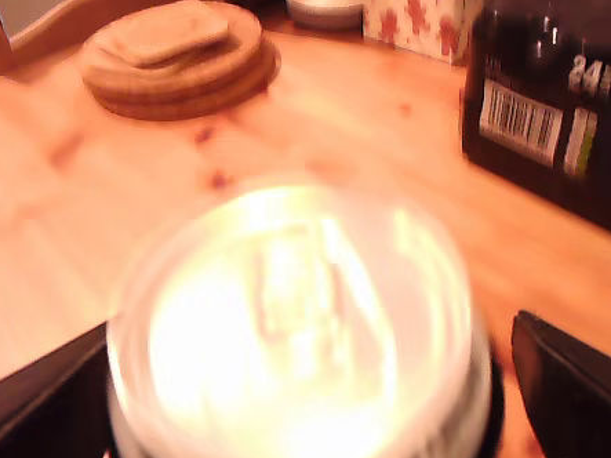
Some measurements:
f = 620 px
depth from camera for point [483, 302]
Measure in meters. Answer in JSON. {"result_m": 0.375}
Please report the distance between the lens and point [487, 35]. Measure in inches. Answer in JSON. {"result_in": 15.9}
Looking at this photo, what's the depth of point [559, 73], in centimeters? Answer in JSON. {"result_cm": 37.2}
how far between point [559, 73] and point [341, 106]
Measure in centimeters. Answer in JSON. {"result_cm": 21.7}
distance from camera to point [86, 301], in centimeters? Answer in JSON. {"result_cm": 41.2}
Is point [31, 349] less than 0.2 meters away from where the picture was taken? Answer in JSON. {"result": false}
